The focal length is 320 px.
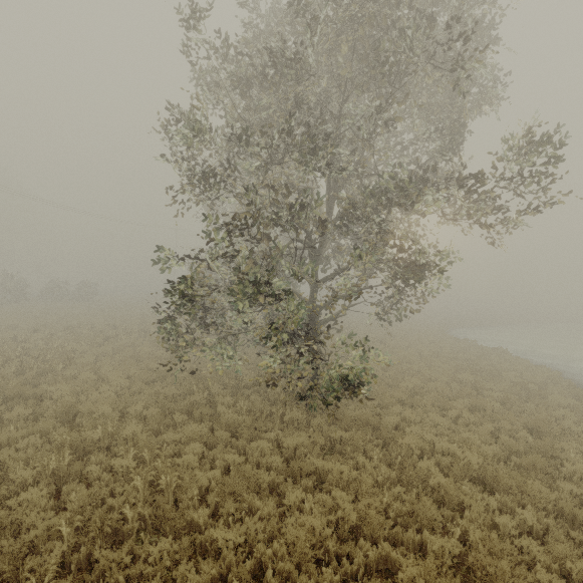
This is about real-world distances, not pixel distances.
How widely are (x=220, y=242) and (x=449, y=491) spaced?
7.14 m

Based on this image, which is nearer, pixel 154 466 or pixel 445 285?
pixel 154 466

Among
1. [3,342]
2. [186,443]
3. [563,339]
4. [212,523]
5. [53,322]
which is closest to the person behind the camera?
[212,523]

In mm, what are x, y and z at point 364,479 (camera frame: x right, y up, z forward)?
(1549, -3968, 6607)

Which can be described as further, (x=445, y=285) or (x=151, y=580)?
(x=445, y=285)

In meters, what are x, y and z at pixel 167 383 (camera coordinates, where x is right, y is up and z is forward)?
(-4.84, -3.63, 12.48)

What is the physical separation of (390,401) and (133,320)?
22.7 m

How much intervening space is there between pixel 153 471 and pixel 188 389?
542cm

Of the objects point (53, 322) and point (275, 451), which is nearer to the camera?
point (275, 451)

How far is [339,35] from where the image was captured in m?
7.81

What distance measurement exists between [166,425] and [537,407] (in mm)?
13017

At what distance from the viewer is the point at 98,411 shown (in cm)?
954

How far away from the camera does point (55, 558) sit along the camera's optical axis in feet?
15.4

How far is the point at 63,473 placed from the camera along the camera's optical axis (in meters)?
6.68

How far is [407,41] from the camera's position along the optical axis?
680 cm

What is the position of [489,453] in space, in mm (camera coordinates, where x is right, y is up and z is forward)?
(5326, -4366, 8412)

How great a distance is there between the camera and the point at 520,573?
197 inches

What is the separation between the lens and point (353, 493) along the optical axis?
6.94 meters

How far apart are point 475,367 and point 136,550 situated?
17746mm

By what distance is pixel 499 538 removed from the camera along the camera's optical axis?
5428 mm

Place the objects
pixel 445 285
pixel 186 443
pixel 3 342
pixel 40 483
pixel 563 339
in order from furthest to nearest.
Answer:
pixel 563 339, pixel 3 342, pixel 445 285, pixel 186 443, pixel 40 483

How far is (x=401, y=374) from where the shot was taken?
15873 millimetres
